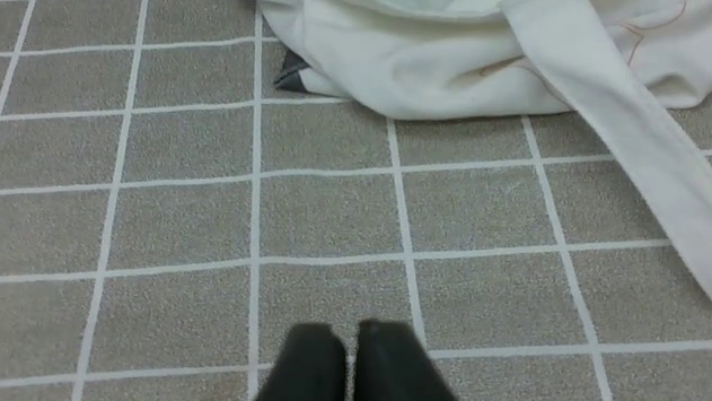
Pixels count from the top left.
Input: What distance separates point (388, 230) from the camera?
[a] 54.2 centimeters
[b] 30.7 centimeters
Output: [b] 30.7 centimeters
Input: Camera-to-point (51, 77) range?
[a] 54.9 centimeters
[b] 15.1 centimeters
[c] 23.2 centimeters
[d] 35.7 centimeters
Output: [d] 35.7 centimeters
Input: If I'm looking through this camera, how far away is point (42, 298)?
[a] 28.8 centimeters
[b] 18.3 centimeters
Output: [a] 28.8 centimeters
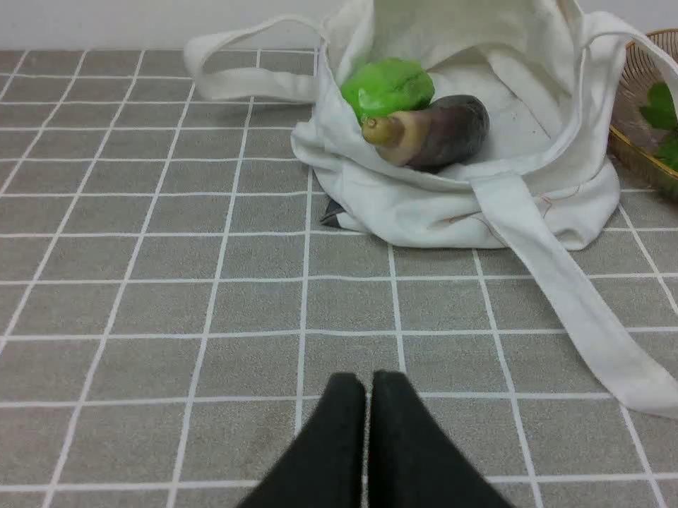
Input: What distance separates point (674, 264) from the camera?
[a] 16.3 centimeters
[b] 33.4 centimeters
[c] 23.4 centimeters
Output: [b] 33.4 centimeters
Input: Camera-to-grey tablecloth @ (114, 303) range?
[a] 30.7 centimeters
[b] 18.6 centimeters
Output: [a] 30.7 centimeters
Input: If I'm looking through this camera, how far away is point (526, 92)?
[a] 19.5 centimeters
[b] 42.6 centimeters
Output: [b] 42.6 centimeters
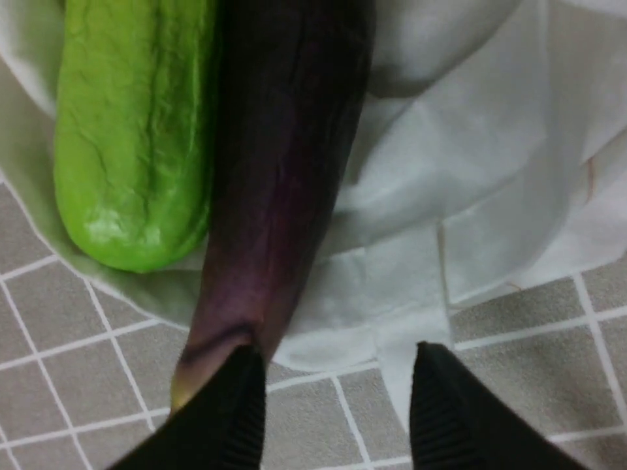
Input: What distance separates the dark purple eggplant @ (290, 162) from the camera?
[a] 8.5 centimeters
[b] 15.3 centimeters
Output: [b] 15.3 centimeters
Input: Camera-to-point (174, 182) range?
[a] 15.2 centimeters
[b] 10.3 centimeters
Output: [a] 15.2 centimeters
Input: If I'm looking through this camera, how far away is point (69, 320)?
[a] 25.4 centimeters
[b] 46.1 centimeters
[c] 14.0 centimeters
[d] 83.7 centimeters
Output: [a] 25.4 centimeters
